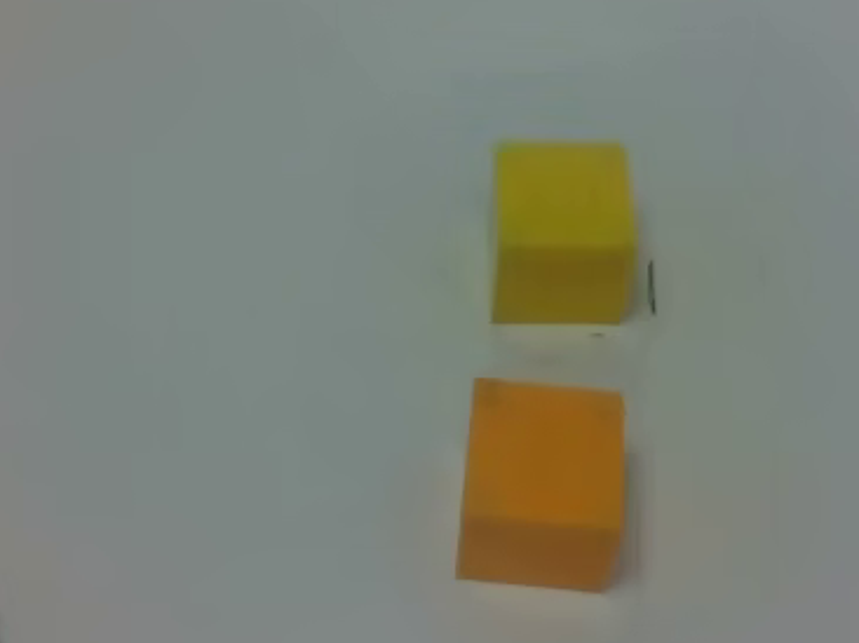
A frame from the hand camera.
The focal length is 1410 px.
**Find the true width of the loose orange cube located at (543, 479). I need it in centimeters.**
4.0 centimeters

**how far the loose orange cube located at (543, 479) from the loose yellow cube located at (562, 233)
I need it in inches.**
3.1 inches

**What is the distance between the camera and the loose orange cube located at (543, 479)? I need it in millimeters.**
356 millimeters

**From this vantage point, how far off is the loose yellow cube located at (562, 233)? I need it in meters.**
0.403 meters

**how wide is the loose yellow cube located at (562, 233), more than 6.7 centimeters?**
No

